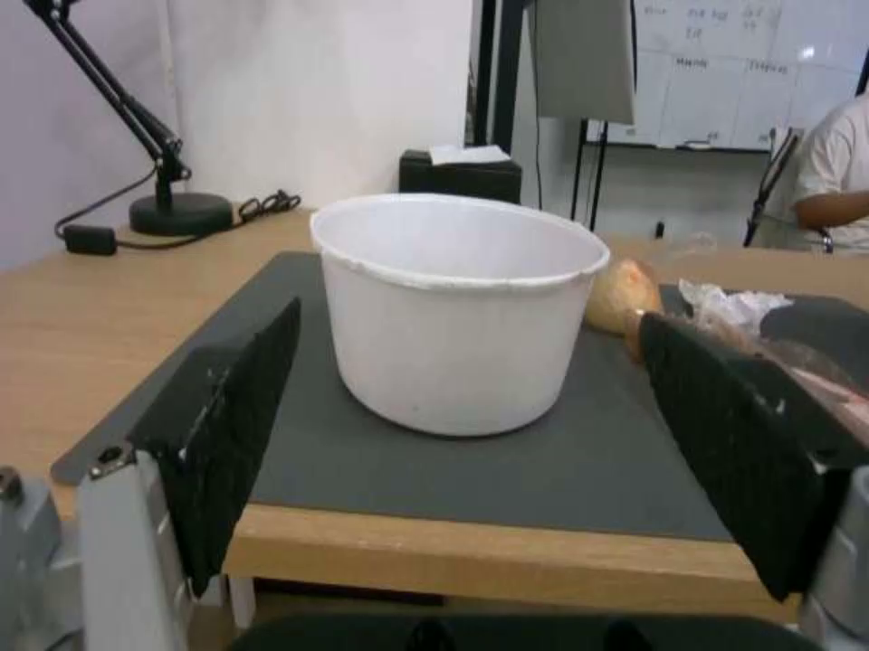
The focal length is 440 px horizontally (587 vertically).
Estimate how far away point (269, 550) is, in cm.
22.1
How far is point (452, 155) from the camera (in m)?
0.677
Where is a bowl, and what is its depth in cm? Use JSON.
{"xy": [453, 379], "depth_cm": 26.0}
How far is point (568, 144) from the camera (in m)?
2.659
